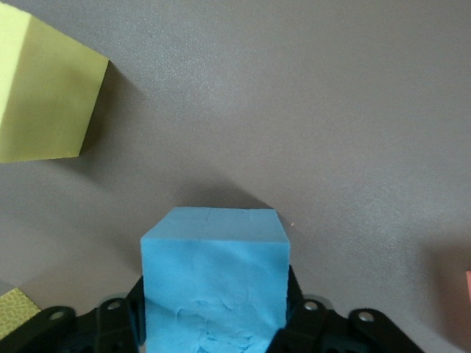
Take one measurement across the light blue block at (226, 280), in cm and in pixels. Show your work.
Physical span: about 5.8 cm
Endpoints: (144, 280), (287, 280)
Apparent span = 287 - 144 = 143 px
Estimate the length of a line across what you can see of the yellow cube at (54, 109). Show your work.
Physical span: about 6.4 cm
Endpoints: (54, 29), (54, 157)
Apparent span = 157 - 29 = 128 px
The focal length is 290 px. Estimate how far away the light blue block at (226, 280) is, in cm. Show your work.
Distance from the camera = focal length * physical span / apparent span = 290 * 5.8 / 143 = 11.8 cm
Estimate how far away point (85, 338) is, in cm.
10.4
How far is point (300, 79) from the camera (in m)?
0.162
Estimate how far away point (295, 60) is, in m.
0.161
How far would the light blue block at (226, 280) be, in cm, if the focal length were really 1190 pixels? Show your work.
Distance from the camera = focal length * physical span / apparent span = 1190 * 5.8 / 143 = 48.3 cm
